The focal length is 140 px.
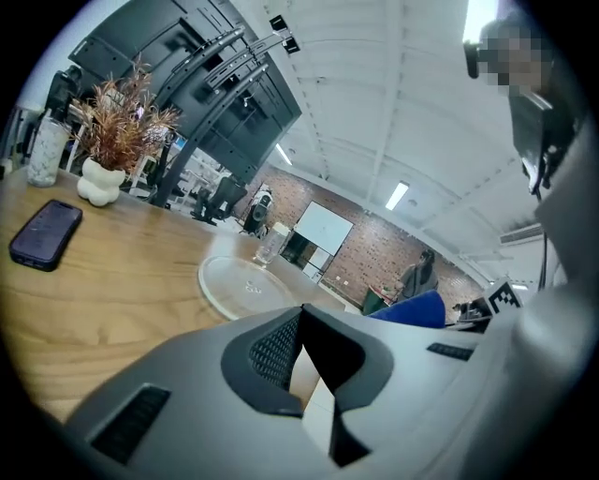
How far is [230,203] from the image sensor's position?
2256 mm

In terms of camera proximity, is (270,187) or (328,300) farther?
(270,187)

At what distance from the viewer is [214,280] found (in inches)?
10.02

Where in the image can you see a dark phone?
[45,234]

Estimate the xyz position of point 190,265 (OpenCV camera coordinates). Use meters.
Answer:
(-0.226, 0.055, 0.245)

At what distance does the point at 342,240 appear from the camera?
3.08m

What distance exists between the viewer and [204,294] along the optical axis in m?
0.21

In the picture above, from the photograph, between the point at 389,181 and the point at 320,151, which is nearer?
the point at 389,181

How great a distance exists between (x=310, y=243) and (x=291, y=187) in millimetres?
1858

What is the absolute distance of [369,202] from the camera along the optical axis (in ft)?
11.94

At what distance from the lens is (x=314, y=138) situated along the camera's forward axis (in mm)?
2617

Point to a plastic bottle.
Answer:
[270,246]

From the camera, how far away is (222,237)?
49.6cm

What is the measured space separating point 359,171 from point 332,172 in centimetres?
94.1

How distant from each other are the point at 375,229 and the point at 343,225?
113.0cm

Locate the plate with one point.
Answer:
(248, 280)

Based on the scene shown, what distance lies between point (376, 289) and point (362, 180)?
2.76m

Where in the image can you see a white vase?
(100, 184)

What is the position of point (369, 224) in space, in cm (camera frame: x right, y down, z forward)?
(184.1, -39.1, 357.7)

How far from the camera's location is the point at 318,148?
2.92m

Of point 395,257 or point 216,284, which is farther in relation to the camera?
point 395,257
